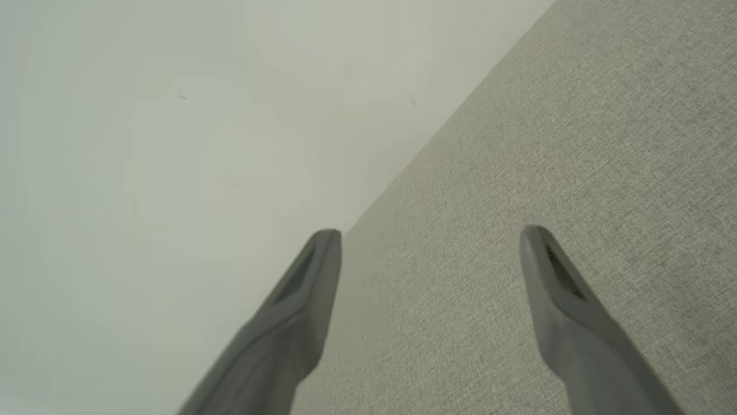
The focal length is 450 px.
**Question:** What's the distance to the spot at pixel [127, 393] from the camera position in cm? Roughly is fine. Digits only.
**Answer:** 101

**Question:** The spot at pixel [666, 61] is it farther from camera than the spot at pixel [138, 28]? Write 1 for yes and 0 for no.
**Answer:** 0

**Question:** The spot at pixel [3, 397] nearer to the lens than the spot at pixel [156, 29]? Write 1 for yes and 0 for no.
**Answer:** 0

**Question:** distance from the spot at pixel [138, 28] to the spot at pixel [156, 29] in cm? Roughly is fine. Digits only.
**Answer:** 2

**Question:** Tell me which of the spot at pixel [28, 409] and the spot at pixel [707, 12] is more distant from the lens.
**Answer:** spot at pixel [28, 409]

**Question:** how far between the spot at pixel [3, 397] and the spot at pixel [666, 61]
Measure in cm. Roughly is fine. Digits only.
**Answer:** 133

